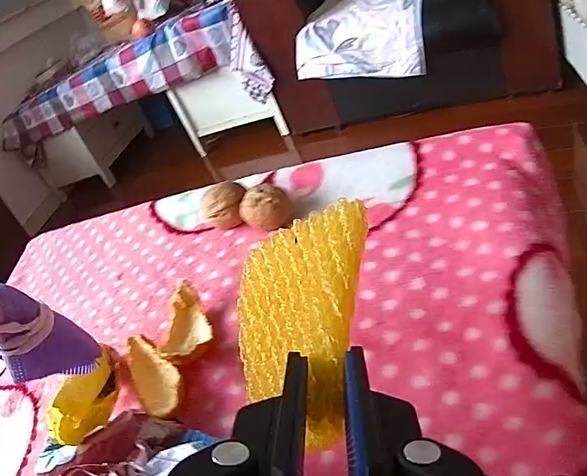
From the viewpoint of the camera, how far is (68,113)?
174.1 cm

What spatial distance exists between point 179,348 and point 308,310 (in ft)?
0.530

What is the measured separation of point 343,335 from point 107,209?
1.907m

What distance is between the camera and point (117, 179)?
2052 millimetres

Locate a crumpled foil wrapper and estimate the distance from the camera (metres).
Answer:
(118, 449), 0.214 metres

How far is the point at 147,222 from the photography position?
0.413 meters

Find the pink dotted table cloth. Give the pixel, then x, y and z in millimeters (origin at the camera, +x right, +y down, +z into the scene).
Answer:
(455,276), at (88, 21, 241)

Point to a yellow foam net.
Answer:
(302,291)

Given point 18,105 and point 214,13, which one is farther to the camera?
point 18,105

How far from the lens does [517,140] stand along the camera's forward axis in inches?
11.58

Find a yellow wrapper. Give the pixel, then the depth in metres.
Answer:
(80, 404), 0.225 metres

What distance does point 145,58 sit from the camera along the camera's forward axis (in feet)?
4.927

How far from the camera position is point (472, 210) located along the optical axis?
0.881 ft

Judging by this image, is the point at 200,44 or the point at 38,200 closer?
the point at 200,44

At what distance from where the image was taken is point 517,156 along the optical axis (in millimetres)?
288

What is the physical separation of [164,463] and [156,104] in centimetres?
222.5

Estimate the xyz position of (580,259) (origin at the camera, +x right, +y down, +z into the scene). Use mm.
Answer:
(564, 40, 789)

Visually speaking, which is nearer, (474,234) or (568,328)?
(568,328)

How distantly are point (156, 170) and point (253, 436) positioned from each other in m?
1.958

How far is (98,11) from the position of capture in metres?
1.656

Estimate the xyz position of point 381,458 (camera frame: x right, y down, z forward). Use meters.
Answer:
(0.016, 0.042, 0.080)
